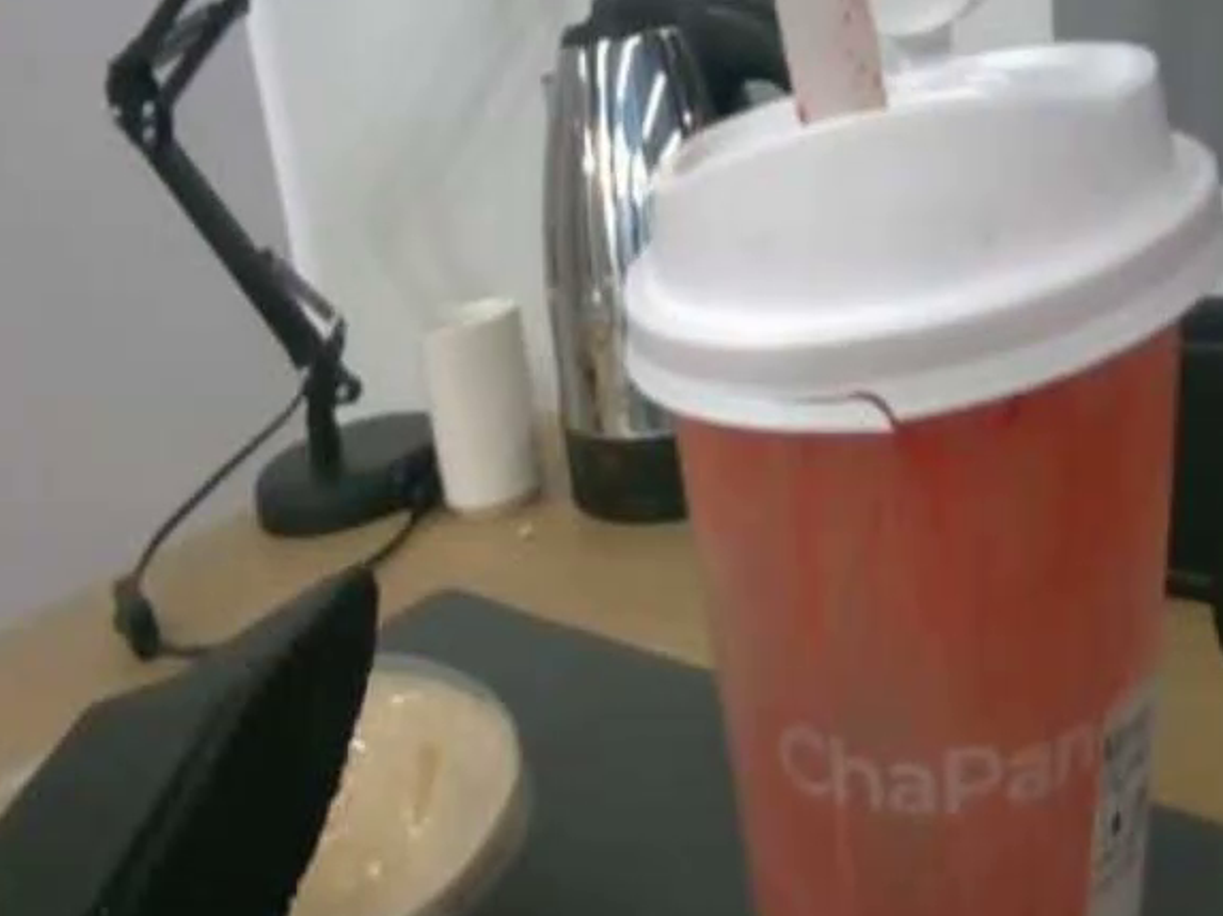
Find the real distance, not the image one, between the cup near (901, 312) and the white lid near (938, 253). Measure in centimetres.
The vector from the cup near (901, 312) to the white lid near (938, 253) has a length of 0.6cm.

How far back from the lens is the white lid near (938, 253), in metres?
Looking through the camera, the white lid near (938, 253) is about 0.117m away.

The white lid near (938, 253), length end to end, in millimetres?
The estimate for the length of the white lid near (938, 253) is 79mm.

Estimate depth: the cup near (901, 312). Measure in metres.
In this image, the depth of the cup near (901, 312) is roughly 0.118m.

